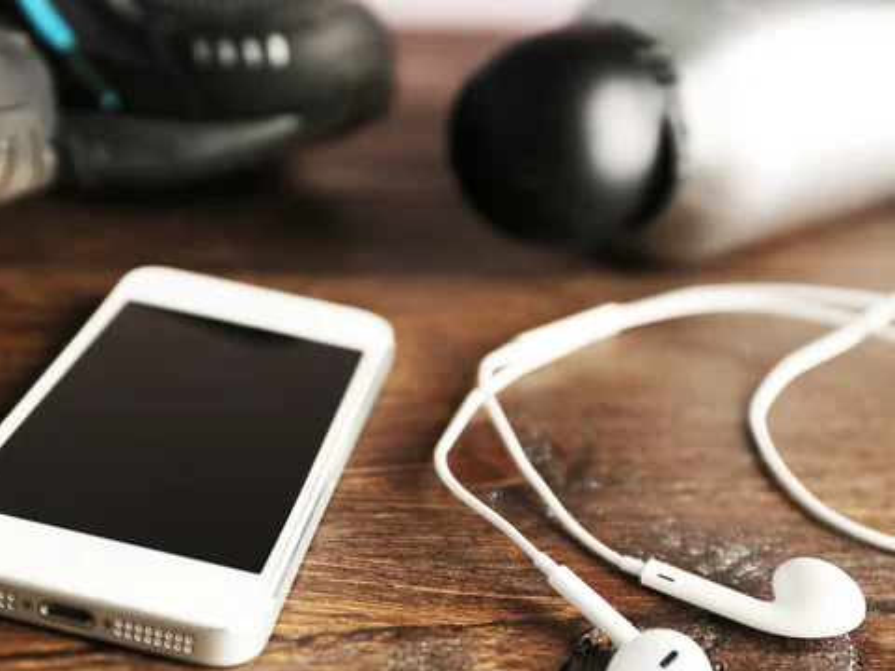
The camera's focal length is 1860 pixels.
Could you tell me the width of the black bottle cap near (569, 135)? 4.8 centimeters
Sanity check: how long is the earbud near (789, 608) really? It's about 3.8 centimeters long.
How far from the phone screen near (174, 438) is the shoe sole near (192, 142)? I'd say 9.4 centimeters.
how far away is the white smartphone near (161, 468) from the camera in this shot Around 33.0 centimeters.
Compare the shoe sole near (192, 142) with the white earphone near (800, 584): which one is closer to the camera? I'd say the white earphone.
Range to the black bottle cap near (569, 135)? Close to 37.8 centimeters.
